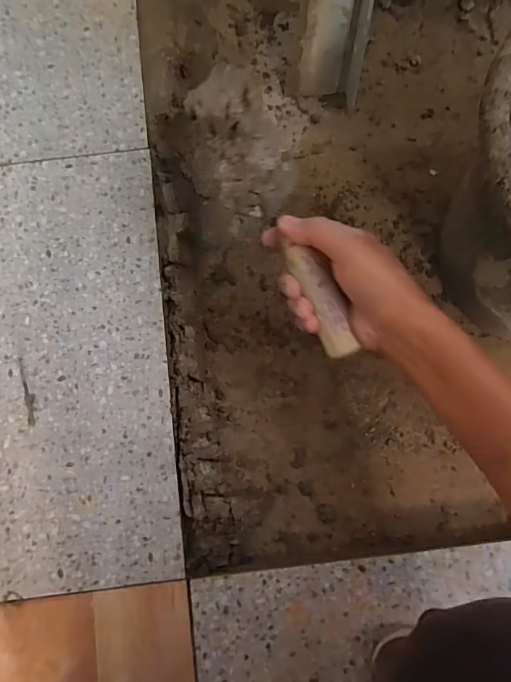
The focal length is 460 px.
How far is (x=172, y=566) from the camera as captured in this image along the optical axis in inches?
18.93

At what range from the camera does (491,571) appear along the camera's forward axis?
0.475m

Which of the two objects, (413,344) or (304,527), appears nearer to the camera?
(413,344)

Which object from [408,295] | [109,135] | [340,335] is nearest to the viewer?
[408,295]

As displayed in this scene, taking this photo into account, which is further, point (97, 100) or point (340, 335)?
point (97, 100)

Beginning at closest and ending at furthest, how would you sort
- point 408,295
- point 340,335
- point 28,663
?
1. point 408,295
2. point 340,335
3. point 28,663

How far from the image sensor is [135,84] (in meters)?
0.584

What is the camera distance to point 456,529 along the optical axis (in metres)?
0.517

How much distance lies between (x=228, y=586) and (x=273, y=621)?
0.189 feet

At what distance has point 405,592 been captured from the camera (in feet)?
1.548

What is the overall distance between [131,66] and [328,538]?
629 millimetres

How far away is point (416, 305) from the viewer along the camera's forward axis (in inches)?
13.98

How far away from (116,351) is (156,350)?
46mm

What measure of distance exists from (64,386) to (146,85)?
0.392m

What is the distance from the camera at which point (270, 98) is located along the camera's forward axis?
2.050 feet

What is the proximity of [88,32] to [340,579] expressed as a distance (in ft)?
2.400

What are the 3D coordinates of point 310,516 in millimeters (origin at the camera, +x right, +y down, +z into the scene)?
(64, 201, 527)

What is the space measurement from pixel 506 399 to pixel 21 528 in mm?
485

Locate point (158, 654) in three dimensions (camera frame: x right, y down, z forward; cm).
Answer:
(-9.8, 31.7, 46.4)

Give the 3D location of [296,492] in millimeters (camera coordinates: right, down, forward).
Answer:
(47, 175, 531)

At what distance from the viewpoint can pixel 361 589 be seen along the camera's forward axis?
0.475 m

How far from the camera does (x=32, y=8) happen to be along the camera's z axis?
60.7 cm

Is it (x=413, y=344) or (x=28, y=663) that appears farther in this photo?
(x=28, y=663)
